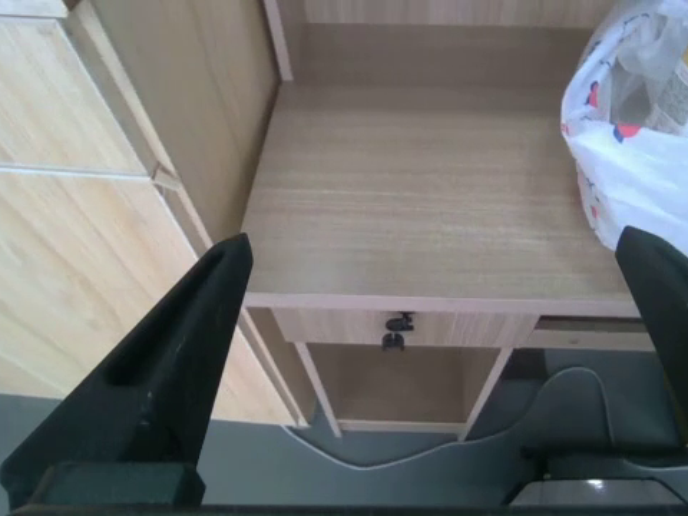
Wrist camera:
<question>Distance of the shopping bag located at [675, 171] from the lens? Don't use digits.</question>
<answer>Thirty-eight centimetres.</answer>
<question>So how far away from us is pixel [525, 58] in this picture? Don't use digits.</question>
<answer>Sixty-six centimetres.</answer>
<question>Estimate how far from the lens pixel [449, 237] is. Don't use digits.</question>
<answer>Forty-nine centimetres.</answer>
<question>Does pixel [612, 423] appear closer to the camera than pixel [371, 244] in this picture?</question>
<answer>No.</answer>
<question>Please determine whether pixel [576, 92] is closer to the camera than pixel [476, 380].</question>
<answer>Yes.</answer>
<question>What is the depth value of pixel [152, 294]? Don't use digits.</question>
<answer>Fifty-eight centimetres.</answer>
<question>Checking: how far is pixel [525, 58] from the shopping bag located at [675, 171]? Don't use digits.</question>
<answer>Thirty-four centimetres.</answer>
